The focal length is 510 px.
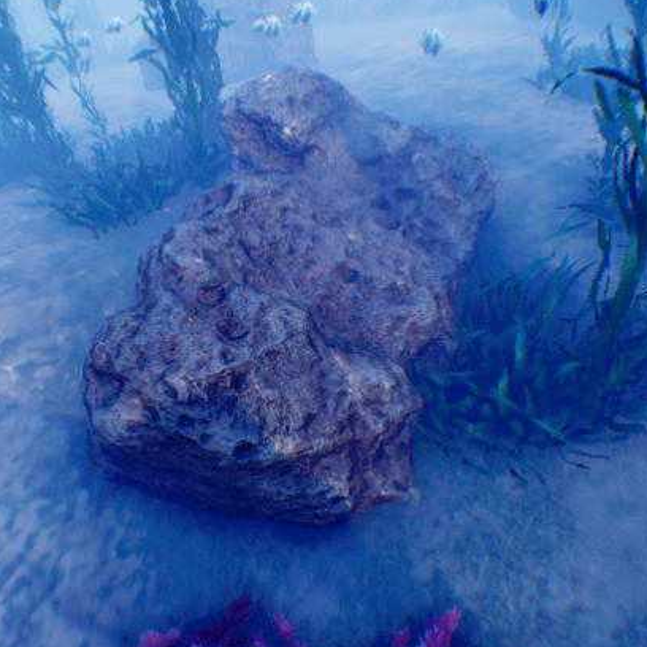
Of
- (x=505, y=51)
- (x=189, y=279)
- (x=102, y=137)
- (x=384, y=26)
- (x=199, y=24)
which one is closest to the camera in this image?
(x=189, y=279)

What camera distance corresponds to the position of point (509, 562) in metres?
4.64

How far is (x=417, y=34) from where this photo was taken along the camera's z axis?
2223cm

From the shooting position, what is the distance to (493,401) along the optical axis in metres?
5.90

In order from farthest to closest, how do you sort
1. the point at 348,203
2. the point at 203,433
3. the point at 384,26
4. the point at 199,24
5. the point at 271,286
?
the point at 384,26
the point at 199,24
the point at 348,203
the point at 271,286
the point at 203,433

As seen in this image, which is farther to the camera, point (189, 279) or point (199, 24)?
point (199, 24)

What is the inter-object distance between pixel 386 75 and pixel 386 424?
45.2 feet

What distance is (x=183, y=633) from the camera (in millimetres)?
4479

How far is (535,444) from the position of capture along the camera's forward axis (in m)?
5.28

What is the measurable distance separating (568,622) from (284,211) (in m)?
4.93

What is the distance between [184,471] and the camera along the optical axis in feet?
16.3

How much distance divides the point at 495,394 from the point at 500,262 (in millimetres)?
2298

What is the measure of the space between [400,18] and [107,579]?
101ft

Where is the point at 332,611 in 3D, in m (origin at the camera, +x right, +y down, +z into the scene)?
(0.06, 2.58, 4.53)

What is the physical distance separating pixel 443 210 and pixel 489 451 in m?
3.18

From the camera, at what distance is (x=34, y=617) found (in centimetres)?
473

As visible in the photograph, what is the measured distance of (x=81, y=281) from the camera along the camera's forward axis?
23.8 feet

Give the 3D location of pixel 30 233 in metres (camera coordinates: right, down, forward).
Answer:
(-5.20, -1.59, 8.54)

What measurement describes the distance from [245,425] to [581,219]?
19.3 feet

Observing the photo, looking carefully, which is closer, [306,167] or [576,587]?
[576,587]

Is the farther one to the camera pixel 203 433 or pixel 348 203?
pixel 348 203

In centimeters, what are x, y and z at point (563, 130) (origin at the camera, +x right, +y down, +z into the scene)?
(425, -345, 965)

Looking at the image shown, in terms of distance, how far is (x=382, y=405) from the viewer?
4989 millimetres
